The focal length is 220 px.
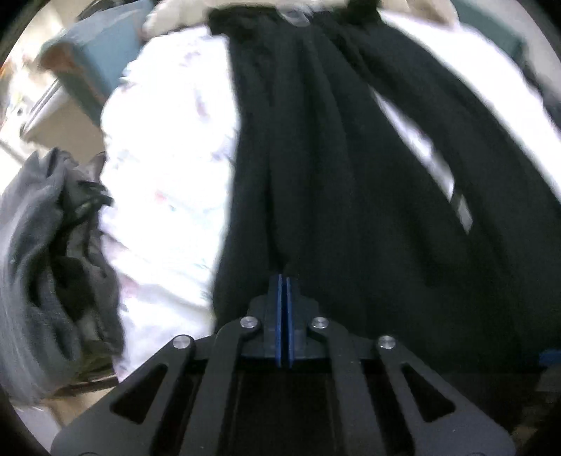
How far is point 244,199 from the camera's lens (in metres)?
0.17

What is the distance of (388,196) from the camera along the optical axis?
17.0 centimetres

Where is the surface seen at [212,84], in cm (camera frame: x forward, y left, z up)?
(24.9, 9.9, 20.4)

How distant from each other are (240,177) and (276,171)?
35mm

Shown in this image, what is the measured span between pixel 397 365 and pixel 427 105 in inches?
10.62

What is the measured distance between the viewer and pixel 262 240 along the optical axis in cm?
15.9

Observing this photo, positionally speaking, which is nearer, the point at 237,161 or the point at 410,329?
the point at 410,329

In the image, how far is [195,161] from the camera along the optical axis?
202mm

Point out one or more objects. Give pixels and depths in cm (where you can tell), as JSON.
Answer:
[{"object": "grey garment", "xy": [39, 253]}, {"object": "blue-grey cushion", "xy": [102, 56]}, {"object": "white bed sheet", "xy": [168, 147], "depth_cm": 20.8}]

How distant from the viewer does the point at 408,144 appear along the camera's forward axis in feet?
0.61

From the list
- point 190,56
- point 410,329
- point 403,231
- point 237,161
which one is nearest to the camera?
point 410,329

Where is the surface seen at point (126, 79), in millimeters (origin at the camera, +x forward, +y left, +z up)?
(266, 308, 289)

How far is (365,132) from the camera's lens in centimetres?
18.7

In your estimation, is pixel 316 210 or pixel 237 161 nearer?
pixel 316 210

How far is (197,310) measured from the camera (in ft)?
0.49

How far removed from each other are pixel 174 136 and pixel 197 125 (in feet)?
0.10

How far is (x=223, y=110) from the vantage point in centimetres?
22.5

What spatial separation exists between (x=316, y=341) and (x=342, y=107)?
21.4 centimetres
